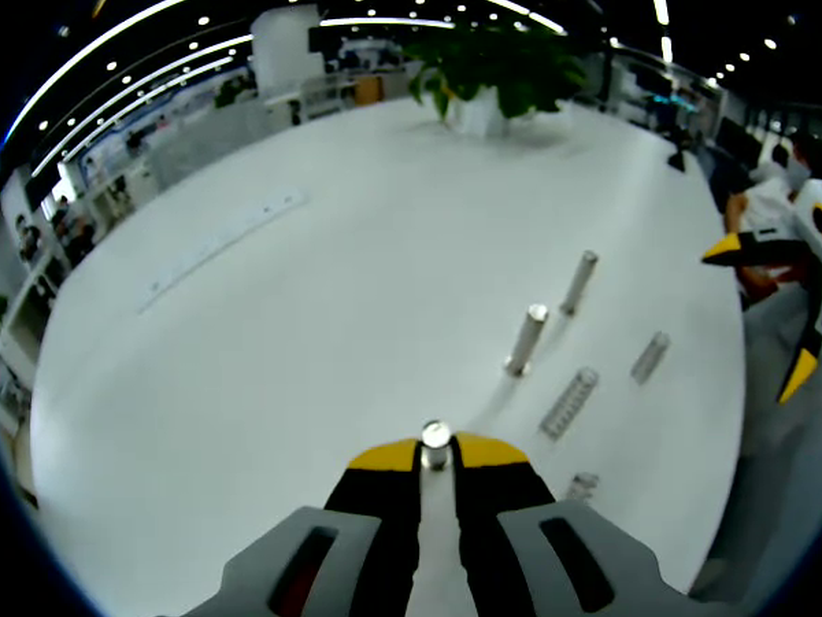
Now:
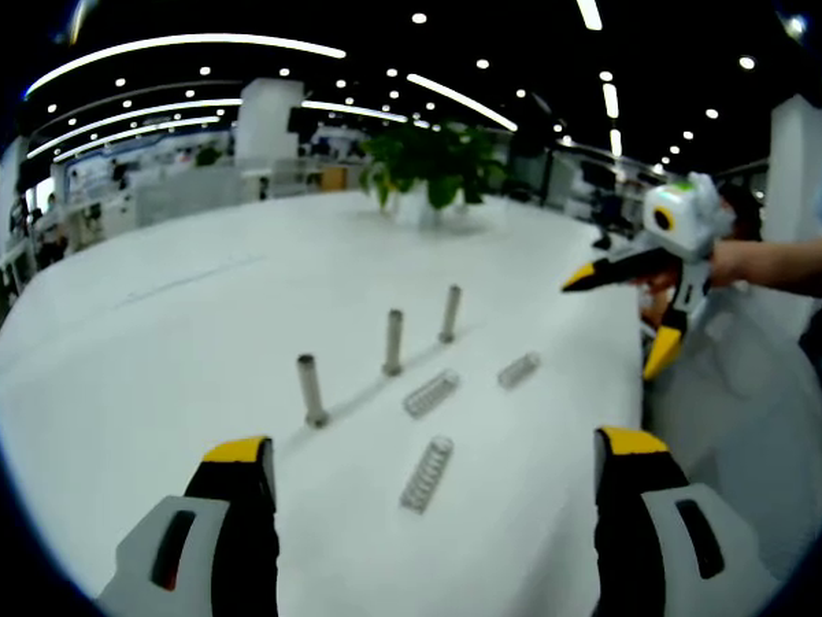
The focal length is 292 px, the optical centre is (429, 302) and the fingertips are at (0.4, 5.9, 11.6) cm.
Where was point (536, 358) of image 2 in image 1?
[665, 339]
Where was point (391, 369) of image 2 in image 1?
[517, 368]
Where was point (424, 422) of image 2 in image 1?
[563, 444]
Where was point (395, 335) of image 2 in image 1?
[530, 335]
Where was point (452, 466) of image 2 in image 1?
[603, 506]
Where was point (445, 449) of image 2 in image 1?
[591, 486]
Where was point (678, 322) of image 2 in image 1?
[815, 348]
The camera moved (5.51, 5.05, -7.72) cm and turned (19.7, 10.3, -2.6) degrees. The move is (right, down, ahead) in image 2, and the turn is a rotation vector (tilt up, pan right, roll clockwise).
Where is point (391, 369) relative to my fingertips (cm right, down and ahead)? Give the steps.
Same point in image 1: (517, 368)
Lens distortion: small
With the camera's turn undone = (517, 368) rotated by (-19.7, -10.3, 2.6) degrees = (465, 486)
Parallax in y = 486 − 369 = 117 px
Pixels from centre = 486 − 302 = 184 px
Depth = (focal length × move down − pixels from centre × move ahead) ÷ parallax = (292 × 5.05 − 184 × (-7.72)) ÷ 117 = (1474.6 − (-1420.48)) ÷ 117 = 2895.08 ÷ 117 = 24.7 cm
Right of the camera ≈ -3.3 cm
Down from the camera ≈ 5.8 cm
Offset = (right, down, depth) − fingertips = (-3.3, 5.8, 24.7) − (0.4, 5.9, 11.6) = (-3.7, -0.1, 13.1) cm
Would the fingertips close on that exact spot? no
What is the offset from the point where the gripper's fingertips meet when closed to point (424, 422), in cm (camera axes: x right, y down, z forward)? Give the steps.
Same point in image 1: (563, 444)
Lens distortion: too large to triangulate
Depth by eye ≈ 19.9 cm
Right of the camera ≈ -0.4 cm
Down from the camera ≈ 8.7 cm
Offset = (right, down, depth) − fingertips = (-0.4, 8.7, 19.9) − (0.4, 5.9, 11.6) = (-0.8, 2.8, 8.3) cm
Would the fingertips close on that exact spot? no
